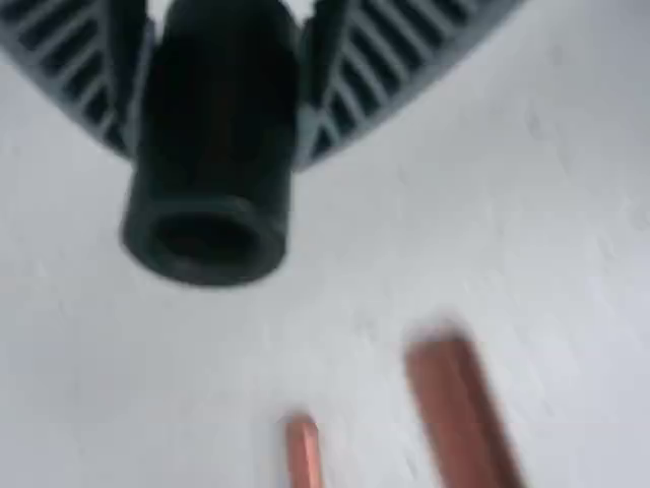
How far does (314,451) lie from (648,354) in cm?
16.0

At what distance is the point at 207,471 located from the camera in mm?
208

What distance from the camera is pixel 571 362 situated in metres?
0.215

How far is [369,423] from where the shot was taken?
211 millimetres

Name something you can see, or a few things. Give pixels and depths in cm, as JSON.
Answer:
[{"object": "black sleeve", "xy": [214, 164], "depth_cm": 5.7}]

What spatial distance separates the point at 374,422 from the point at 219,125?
18.5 cm

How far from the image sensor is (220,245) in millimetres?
65

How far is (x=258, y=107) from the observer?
61 millimetres

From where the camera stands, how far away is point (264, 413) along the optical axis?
218 millimetres

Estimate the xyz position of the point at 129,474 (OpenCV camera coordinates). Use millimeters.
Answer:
(-87, 108, 212)

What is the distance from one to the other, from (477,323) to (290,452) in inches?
4.25

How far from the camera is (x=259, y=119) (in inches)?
2.39

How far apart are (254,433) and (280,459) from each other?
0.017 m

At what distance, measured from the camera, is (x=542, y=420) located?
0.203 m

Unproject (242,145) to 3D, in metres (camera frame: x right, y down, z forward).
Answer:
(-0.010, -0.012, 0.059)
